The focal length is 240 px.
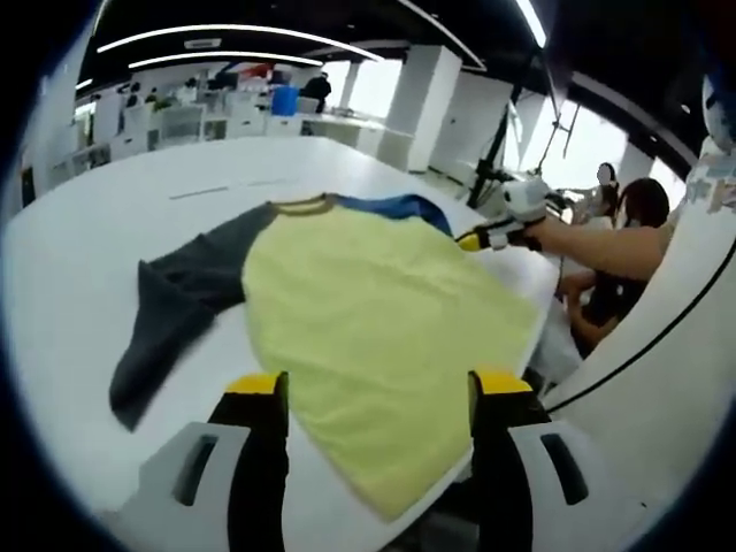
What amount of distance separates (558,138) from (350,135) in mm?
3362

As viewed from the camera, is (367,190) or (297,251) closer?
(297,251)

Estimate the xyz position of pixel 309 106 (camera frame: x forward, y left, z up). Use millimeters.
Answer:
(2874, 984, 2421)

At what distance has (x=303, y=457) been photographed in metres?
0.126

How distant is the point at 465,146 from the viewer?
4.101m

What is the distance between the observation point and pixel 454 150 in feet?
14.015

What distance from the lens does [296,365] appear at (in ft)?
0.598

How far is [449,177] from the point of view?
180.21 inches

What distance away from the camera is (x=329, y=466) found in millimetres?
125

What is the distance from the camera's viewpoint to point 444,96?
11.028 feet

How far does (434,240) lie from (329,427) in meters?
0.339

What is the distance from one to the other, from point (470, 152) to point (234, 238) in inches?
190.71

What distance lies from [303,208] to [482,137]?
15.397 ft

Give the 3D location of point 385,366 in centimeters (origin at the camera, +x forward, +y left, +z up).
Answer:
(20.5, -0.8, -8.3)

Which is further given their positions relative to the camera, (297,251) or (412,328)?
(297,251)

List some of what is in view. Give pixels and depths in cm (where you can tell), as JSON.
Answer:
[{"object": "dark grey sleeve", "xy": [173, 311], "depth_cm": 16.5}, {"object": "white table", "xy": [138, 219]}, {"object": "yellow T-shirt", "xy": [380, 311], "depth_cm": 25.8}, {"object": "blue sleeve", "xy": [396, 207], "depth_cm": 47.2}]

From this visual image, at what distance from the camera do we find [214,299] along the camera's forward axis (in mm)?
197
